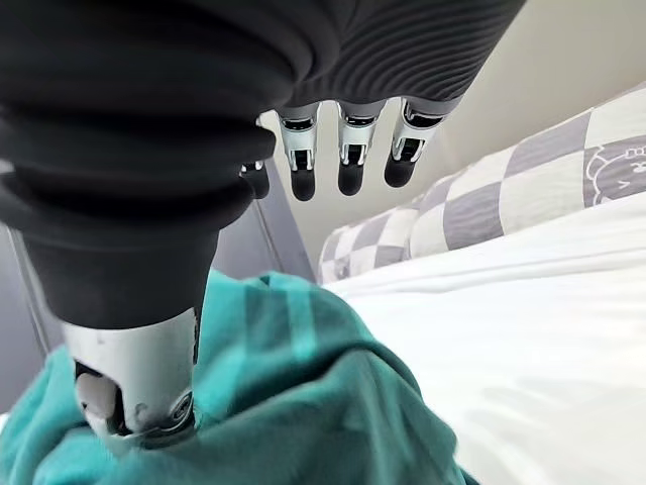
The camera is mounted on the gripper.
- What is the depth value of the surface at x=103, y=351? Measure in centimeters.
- Around 6.3 centimeters.
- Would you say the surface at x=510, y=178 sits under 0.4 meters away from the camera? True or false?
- False.
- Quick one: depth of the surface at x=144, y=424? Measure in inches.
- Around 2.8 inches.
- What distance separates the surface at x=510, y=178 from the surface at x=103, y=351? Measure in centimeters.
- Around 71.9 centimeters.
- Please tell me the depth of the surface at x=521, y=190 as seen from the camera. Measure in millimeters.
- Around 577 millimeters.
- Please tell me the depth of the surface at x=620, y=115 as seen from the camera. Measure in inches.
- Around 18.7 inches.
